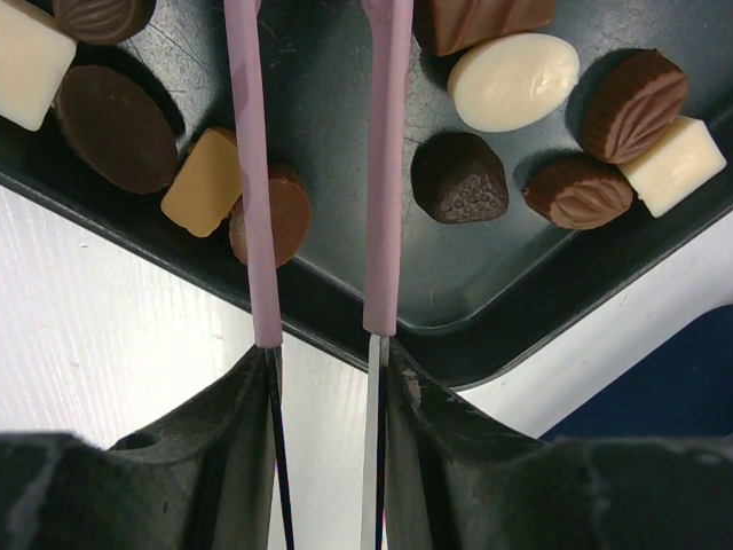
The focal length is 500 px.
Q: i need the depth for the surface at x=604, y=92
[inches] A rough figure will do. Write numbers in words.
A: six inches
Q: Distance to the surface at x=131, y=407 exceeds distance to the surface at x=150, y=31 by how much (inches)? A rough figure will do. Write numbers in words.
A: four inches
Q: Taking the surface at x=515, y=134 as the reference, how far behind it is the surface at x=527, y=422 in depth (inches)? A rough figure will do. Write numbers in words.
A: five inches
